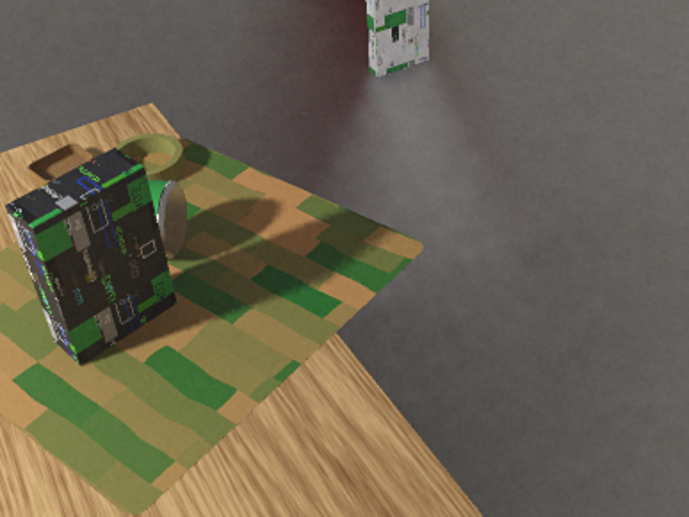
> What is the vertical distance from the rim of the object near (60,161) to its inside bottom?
1.5 centimetres
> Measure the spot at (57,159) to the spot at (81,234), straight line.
38.9 centimetres
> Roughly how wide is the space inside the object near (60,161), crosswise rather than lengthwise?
5.2 centimetres
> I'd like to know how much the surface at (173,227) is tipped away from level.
90°
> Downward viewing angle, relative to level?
41°
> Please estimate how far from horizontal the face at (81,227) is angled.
90°
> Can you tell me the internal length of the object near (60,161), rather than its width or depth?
6.9 centimetres
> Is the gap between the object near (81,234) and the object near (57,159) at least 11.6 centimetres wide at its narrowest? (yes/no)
yes
